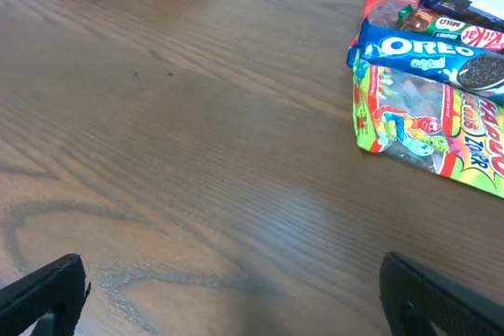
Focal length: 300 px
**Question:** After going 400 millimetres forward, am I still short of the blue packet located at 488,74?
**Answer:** no

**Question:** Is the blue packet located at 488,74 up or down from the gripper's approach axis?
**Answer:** It's up.

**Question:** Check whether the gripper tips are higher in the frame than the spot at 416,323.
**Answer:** Yes.

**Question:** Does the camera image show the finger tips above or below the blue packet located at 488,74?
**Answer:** The finger tips appear below the blue packet located at 488,74 in the camera image.

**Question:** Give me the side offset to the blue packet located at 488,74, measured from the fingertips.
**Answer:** That's 256 millimetres right.

